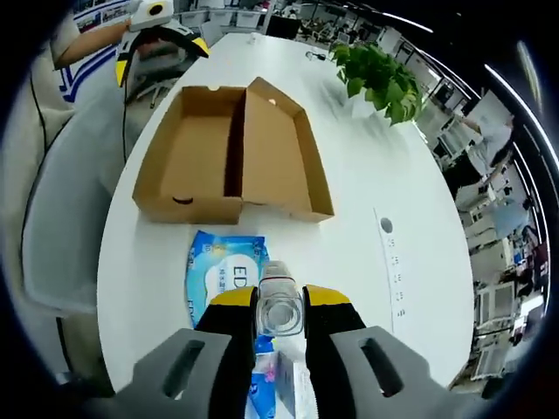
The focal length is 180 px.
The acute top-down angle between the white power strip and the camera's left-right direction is 85°.
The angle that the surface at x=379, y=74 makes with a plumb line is 6°.
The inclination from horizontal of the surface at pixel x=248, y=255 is 8°.
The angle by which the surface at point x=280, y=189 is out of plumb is 60°.
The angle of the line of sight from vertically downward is 29°.
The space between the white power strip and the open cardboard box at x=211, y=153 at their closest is 145 mm.
